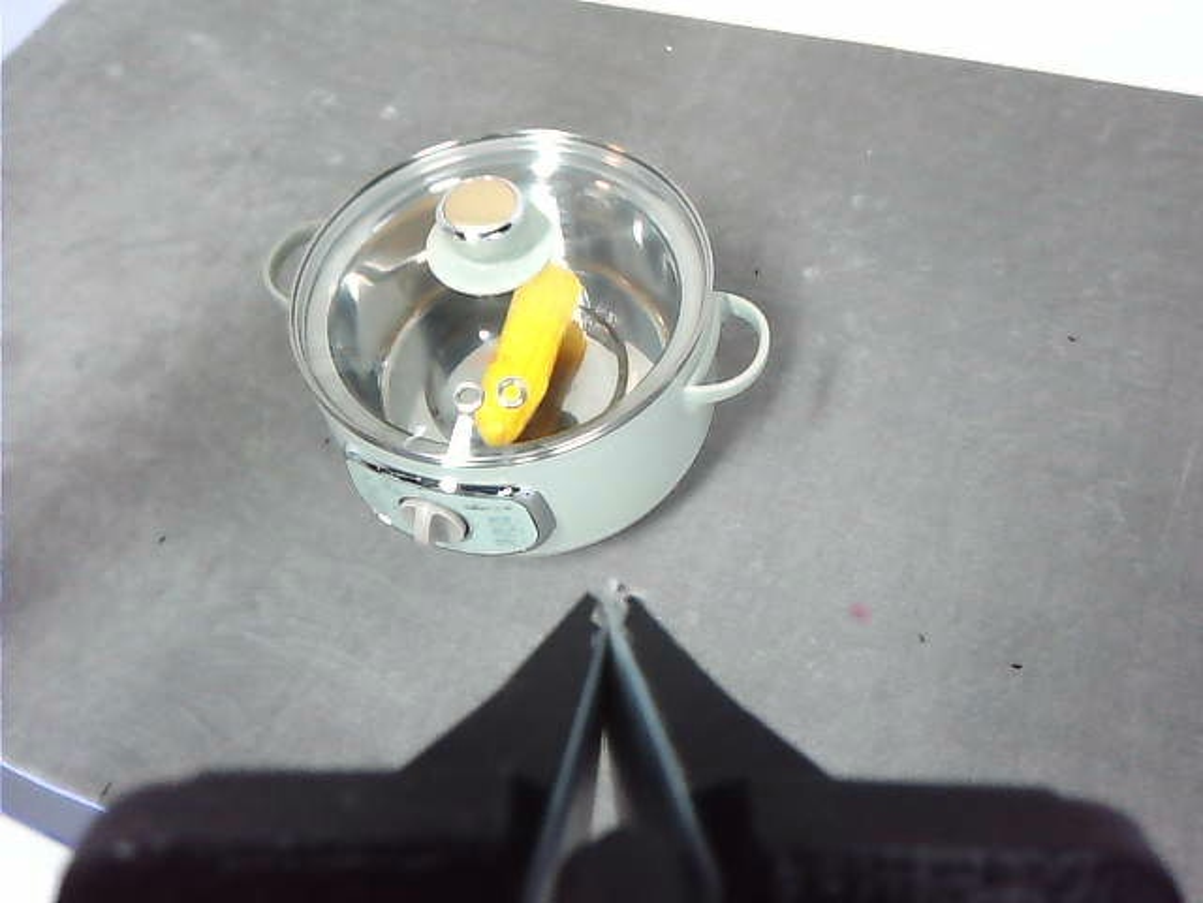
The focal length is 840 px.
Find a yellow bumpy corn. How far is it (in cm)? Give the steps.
Position in the image: (540, 305)
Endpoints: (499, 346), (553, 366)
Size in the image = √((553 - 499)² + (366 - 346)²) = 58 px
Actual size ≈ 3.5 cm
Depth = focal length × actual size / size in the image = 840 × 3.5 / 58 = 50.7 cm
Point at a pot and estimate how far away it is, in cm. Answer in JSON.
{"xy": [406, 281], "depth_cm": 54.6}
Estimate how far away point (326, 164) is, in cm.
73.4
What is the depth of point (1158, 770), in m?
0.45
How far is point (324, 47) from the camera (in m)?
0.81
